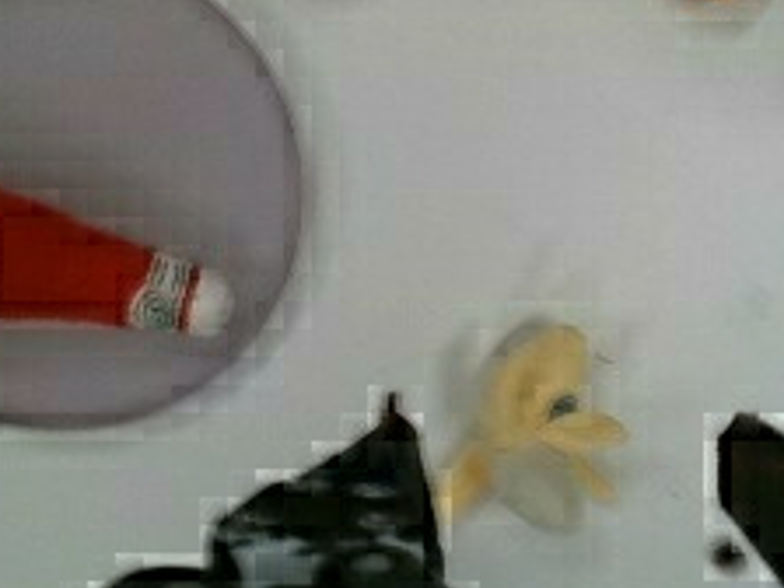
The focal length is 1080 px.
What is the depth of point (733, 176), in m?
0.58
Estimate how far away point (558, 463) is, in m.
0.57
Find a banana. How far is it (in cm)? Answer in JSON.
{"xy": [540, 421], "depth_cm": 57.4}
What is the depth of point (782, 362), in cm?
57.6
